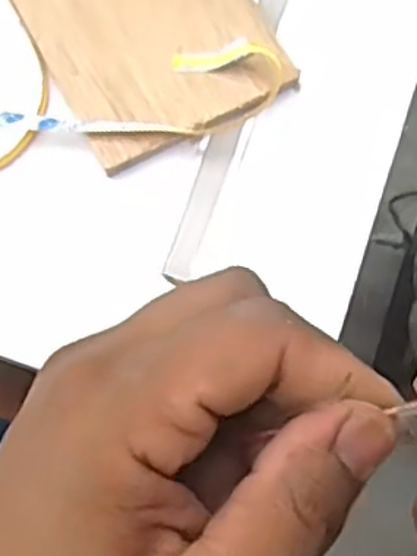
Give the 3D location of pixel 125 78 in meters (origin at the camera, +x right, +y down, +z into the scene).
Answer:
(-0.036, -0.087, 0.366)

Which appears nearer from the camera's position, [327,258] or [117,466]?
[117,466]

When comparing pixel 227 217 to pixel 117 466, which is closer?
pixel 117 466

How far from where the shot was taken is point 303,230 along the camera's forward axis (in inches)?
14.28

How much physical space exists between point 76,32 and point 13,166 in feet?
0.21

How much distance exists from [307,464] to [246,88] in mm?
215

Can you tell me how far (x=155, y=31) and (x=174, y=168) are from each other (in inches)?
2.40

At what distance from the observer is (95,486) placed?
17.6cm

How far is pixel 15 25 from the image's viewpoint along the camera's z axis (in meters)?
0.37

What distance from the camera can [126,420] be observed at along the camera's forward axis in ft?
0.59

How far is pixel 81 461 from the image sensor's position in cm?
17.6

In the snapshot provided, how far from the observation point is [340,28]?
0.38m

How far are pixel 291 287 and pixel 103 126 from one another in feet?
0.35

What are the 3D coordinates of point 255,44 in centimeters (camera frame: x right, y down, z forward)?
(2.0, -10.1, 36.6)

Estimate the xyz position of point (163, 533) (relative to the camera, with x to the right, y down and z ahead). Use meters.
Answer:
(-0.010, 0.056, 0.187)

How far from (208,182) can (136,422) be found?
0.20 m

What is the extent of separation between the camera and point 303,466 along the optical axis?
0.19 metres

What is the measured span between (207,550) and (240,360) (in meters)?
0.04

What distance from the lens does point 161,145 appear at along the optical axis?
14.26 inches

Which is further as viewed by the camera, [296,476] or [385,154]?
[385,154]

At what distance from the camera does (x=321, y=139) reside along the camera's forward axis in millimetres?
371
